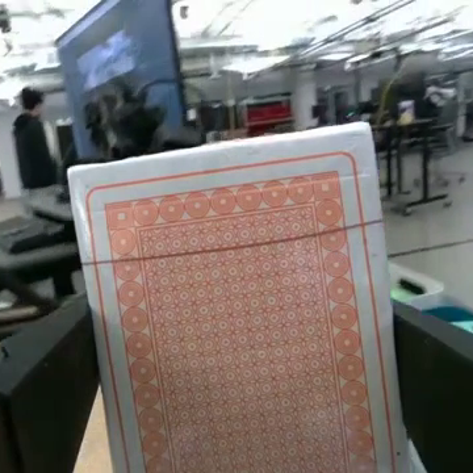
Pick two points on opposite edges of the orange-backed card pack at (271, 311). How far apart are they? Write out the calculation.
True span ≈ 6.3 cm
Opposite edges: (96, 336), (387, 296)
Apparent span = sqrt((387 - 96)^2 + (336 - 296)^2) = 294 px
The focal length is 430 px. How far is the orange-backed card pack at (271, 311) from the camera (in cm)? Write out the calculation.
Distance = focal length * true span / apparent span = 430 * 6.3 / 294 = 9.2 cm
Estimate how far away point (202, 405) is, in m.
0.093
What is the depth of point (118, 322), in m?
0.093
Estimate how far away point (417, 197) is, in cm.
473.1
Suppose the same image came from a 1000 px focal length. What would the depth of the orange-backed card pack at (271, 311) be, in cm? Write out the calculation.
Distance = focal length * true span / apparent span = 1000 * 6.3 / 294 = 21.4 cm
